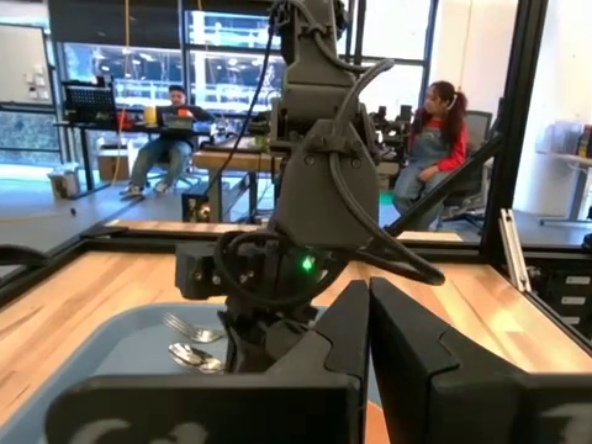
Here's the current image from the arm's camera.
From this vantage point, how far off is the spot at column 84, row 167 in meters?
4.00 m
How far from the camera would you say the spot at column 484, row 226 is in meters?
0.72 m
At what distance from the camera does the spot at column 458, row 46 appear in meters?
4.00 m
